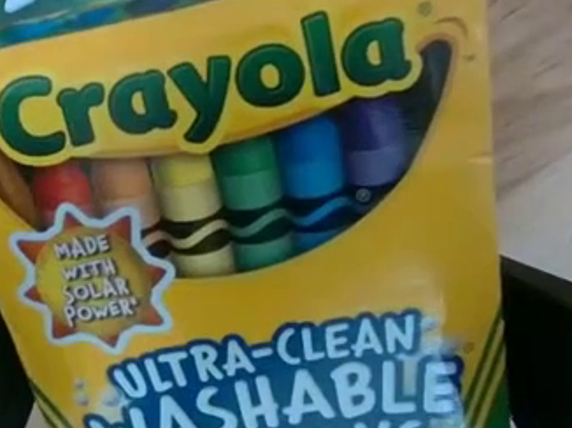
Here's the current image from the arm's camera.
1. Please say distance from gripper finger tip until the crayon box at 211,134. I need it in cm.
4.9 cm.
